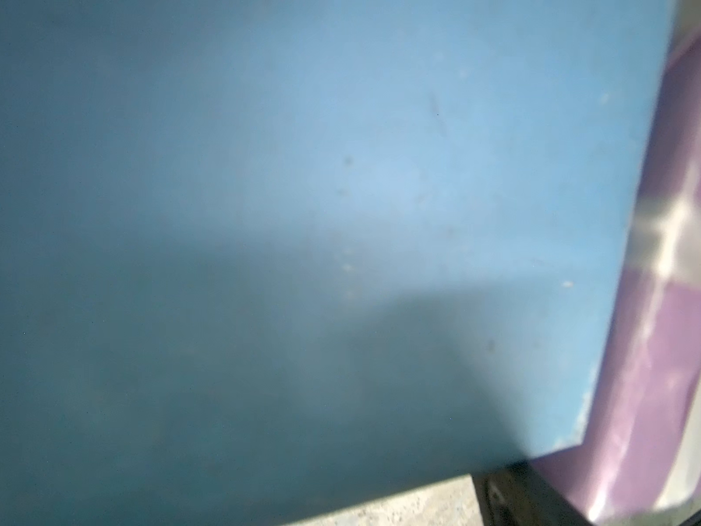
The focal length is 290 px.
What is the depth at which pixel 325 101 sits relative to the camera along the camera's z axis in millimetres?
47

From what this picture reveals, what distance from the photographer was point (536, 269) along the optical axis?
62 mm

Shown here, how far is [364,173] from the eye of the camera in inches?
1.97

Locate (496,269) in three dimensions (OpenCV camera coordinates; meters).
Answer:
(0.030, 0.001, 0.059)

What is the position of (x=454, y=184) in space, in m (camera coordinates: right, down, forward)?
(0.019, -0.013, 0.054)

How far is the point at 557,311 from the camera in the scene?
0.07 metres

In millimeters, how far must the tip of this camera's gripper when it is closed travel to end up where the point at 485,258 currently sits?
69

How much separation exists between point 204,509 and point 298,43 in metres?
0.08

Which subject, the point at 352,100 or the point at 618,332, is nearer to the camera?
the point at 352,100

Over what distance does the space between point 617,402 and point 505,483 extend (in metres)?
0.04

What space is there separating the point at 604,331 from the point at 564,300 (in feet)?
0.05

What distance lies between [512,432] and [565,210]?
0.05 metres

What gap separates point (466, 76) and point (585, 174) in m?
0.03

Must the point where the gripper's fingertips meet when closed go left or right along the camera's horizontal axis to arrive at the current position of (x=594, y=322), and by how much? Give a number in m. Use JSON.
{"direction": "right", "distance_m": 0.056}

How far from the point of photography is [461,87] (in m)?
0.05

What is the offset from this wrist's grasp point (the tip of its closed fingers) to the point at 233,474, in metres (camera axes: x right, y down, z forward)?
(-0.025, -0.014, -0.038)

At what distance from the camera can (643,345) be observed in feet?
0.25

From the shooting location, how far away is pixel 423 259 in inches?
2.19

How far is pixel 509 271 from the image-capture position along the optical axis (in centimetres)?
6.0

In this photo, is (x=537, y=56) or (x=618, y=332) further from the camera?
(x=618, y=332)

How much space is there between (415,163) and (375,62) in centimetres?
1.6

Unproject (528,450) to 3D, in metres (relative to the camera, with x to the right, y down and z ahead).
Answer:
(0.044, 0.044, 0.072)

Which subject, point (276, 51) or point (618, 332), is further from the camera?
point (618, 332)

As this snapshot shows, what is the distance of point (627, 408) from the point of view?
0.08 meters
